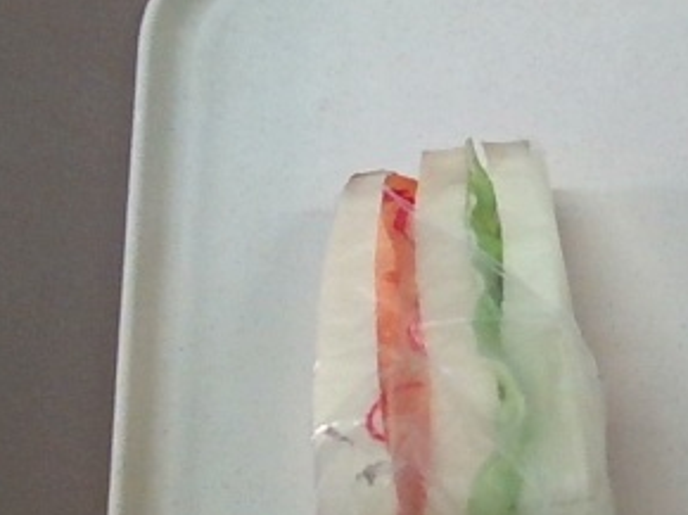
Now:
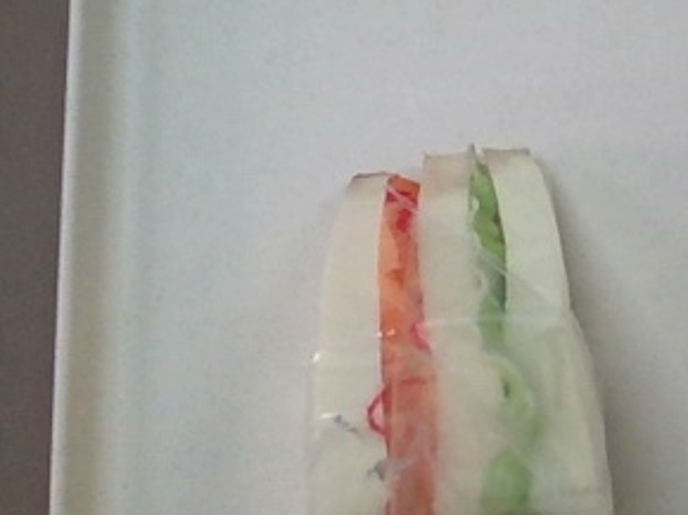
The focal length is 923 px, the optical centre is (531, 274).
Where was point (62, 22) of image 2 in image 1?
[126, 62]
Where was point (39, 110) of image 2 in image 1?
[101, 144]
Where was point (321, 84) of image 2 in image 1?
[371, 132]
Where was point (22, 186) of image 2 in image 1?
[83, 215]
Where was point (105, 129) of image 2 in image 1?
[167, 167]
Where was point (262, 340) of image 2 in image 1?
[309, 370]
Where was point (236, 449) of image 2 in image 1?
[281, 471]
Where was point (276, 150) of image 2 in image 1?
[327, 193]
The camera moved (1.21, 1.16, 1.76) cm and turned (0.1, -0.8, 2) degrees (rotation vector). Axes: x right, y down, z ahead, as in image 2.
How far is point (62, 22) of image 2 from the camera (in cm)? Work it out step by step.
Same point in image 1: (126, 62)
Lens distortion: small
With the camera's turn undone = (126, 62) rotated by (-0.1, 0.8, -2) degrees = (134, 79)
Disparity in x = 134 - 62 = 72 px
Pixels from centre = 134 - 531 = -397 px
Depth = (focal length * move right - pixels from centre * move ahead) / disparity = (923 * 1.21 - (-397) * 1.76) / 72 = (1116.83 - (-698.72)) / 72 = 1815.55 / 72 = 25.2 cm
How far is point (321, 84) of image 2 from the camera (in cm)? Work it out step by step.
Same point in image 1: (371, 132)
Lens distortion: small
With the camera's turn undone = (371, 132) rotated by (-0.1, 0.8, -2) degrees = (379, 139)
Disparity in x = 379 - 321 = 58 px
Pixels from centre = 379 - 531 = -152 px
Depth = (focal length * move right - pixels from centre * move ahead) / disparity = (923 * 1.21 - (-152) * 1.76) / 58 = (1116.83 - (-267.52)) / 58 = 1384.35 / 58 = 23.9 cm
